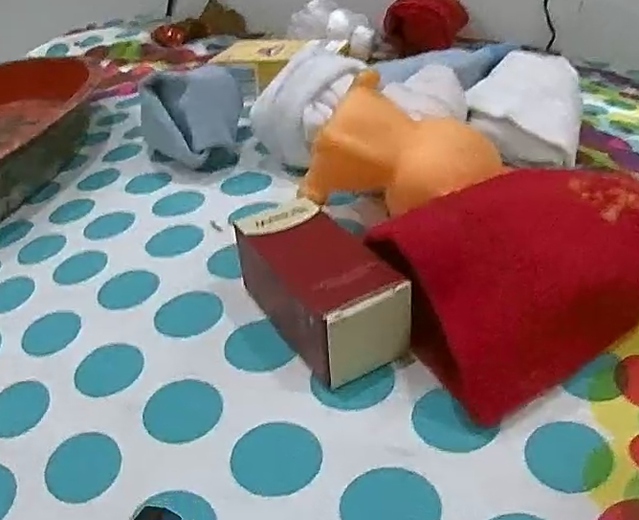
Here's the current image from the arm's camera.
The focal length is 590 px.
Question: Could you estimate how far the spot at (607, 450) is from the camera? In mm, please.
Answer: 139 millimetres

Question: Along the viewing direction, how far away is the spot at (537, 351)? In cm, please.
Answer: 15.0 centimetres

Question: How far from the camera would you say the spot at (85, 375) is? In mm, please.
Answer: 181 millimetres

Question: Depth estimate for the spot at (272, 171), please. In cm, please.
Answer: 29.1 centimetres

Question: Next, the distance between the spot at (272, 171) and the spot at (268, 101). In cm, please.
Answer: 3.6 centimetres

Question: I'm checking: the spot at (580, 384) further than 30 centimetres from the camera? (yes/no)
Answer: No

